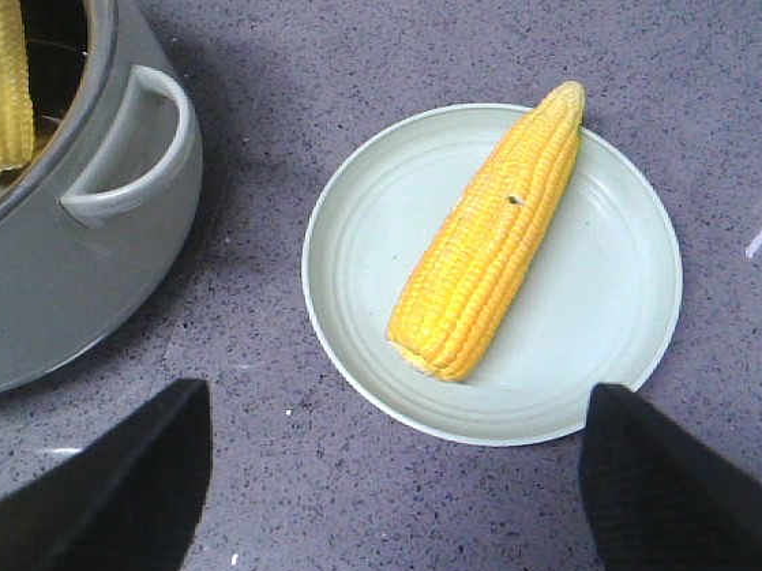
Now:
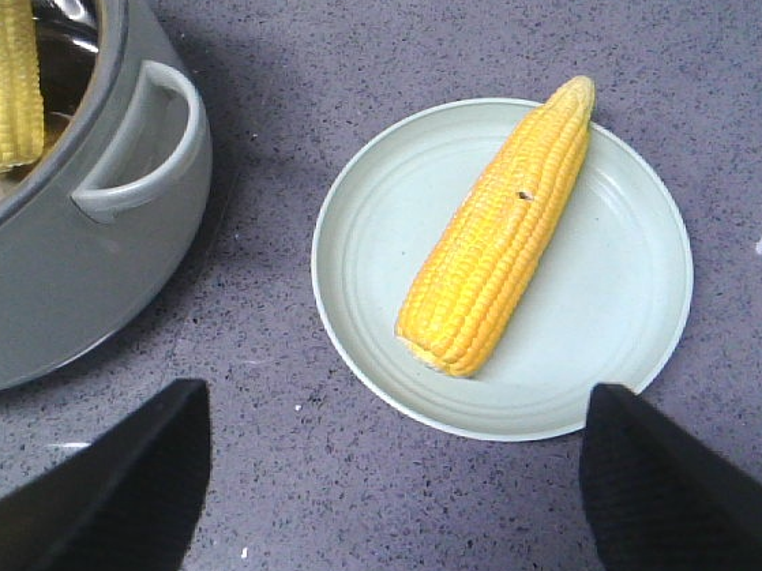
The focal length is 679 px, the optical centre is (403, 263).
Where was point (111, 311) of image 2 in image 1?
[100, 316]
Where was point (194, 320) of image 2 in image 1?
[184, 325]
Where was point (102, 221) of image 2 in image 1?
[92, 226]
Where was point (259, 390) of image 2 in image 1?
[250, 395]
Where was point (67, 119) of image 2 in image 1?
[56, 123]
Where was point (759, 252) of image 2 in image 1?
[749, 257]
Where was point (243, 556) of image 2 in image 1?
[233, 562]
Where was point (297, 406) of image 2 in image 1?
[288, 411]
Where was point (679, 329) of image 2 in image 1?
[668, 334]
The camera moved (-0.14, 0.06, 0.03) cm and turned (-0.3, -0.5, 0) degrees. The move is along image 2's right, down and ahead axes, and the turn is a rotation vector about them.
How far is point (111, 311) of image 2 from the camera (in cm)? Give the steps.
In image 1: (100, 316)
Lens distortion: small
Corrected for the turn = (100, 316) rotated by (0.3, 0.5, 0) degrees = (107, 312)
Shift in x = 107 - 111 = -4 px, too small to triangulate
Depth: about 33.0 cm
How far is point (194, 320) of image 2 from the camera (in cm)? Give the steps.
In image 1: (184, 325)
Lens distortion: small
Corrected for the turn = (184, 325) rotated by (0.3, 0.5, 0) degrees = (191, 321)
Shift in x = 191 - 194 = -3 px, too small to triangulate
Depth: about 37.8 cm
